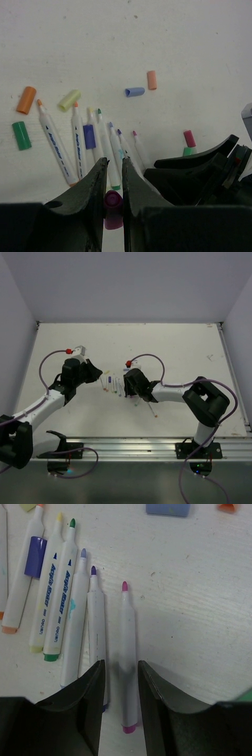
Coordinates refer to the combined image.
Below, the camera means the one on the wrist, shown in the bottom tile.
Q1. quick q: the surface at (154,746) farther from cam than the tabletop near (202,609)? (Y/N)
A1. N

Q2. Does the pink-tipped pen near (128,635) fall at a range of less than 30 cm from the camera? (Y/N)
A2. Y

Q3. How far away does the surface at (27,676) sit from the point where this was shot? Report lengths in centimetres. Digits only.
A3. 17.6

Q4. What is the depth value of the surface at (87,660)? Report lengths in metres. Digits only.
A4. 0.164

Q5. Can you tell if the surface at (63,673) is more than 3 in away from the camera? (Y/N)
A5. Y

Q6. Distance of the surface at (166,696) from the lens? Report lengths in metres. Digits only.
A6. 0.084

